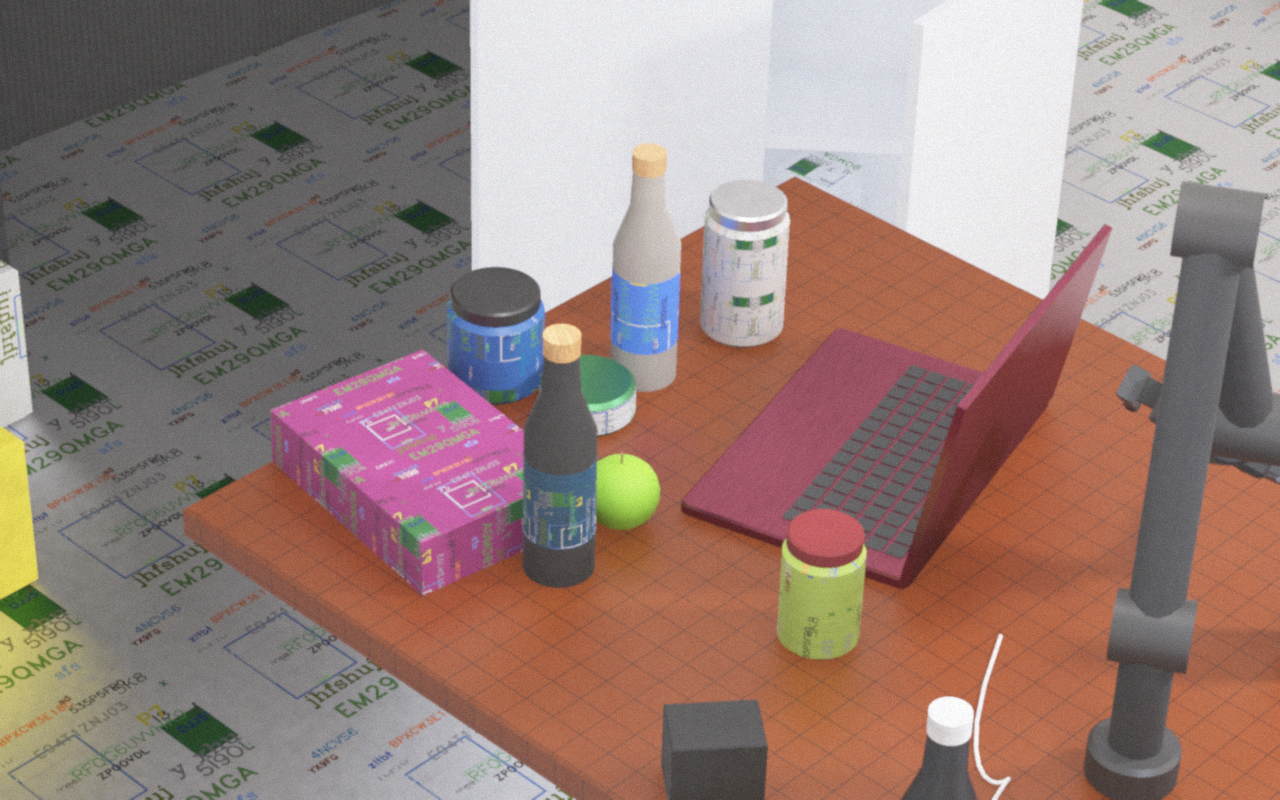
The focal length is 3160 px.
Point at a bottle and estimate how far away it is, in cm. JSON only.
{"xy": [646, 277], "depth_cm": 276.1}
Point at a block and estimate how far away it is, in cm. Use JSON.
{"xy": [714, 751], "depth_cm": 235.0}
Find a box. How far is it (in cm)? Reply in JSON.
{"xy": [410, 468], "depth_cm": 263.4}
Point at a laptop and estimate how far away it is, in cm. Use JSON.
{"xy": [892, 435], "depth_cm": 276.4}
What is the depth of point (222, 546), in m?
2.652
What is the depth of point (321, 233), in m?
4.540
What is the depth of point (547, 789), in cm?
358.9
